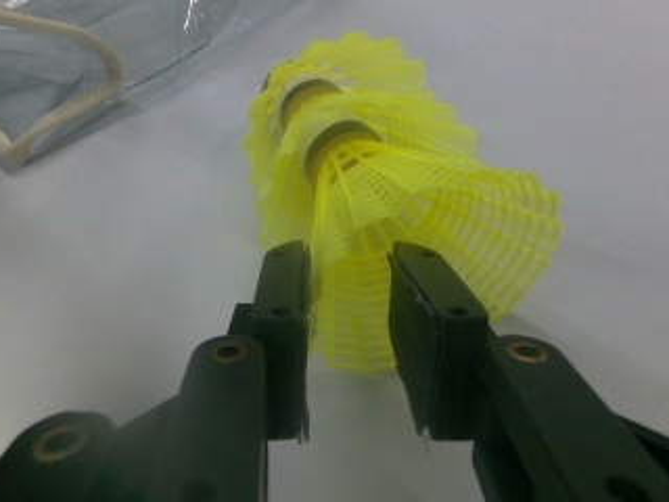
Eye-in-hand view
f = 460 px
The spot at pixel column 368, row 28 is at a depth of twenty-four centimetres.
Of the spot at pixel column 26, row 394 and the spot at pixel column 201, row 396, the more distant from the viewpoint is the spot at pixel column 26, row 394.
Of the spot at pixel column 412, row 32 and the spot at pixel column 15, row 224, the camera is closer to the spot at pixel column 15, row 224.
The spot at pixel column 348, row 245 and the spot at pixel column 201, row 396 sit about five centimetres from each other.
